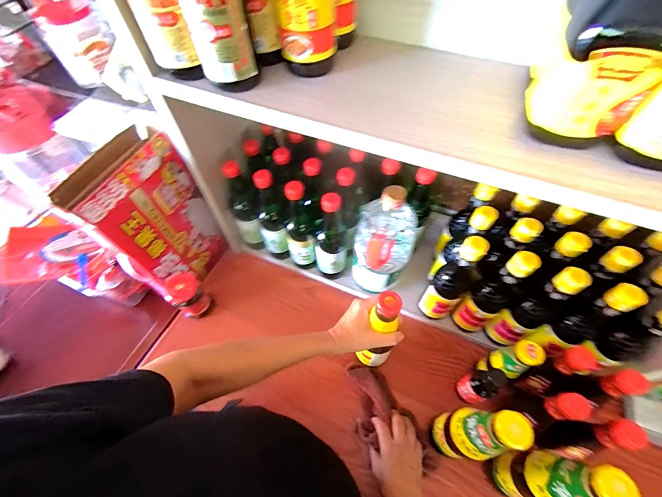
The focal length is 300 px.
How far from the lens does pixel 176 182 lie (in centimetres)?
61.4

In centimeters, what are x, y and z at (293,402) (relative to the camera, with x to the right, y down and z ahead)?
(-7.6, 31.1, 61.2)

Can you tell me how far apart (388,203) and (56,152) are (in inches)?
41.10

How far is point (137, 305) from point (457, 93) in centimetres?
86.0

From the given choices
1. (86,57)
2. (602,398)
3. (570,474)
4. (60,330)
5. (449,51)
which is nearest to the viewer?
(570,474)

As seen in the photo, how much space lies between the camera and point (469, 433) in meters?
0.41

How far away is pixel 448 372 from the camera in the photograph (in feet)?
2.06

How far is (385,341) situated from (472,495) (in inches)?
13.21

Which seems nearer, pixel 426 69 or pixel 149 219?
pixel 426 69

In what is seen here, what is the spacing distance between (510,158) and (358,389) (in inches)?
19.39

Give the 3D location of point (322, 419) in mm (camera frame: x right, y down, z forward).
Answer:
(-17, 337, 602)

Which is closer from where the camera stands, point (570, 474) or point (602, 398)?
point (570, 474)

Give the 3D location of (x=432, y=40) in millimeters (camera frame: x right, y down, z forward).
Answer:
(148, -302, 443)

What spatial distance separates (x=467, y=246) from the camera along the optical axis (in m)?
0.48

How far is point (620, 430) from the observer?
41.6cm

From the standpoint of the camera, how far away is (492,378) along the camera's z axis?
507 mm

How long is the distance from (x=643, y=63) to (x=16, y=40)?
1677 mm

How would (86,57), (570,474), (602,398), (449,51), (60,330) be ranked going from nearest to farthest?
(570,474), (449,51), (602,398), (86,57), (60,330)

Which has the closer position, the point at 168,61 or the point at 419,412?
the point at 168,61

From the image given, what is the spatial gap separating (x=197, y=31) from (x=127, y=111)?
0.47 meters

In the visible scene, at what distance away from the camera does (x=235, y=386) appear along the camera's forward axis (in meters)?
0.44

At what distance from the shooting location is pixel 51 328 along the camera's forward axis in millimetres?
911

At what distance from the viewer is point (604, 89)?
0.28m
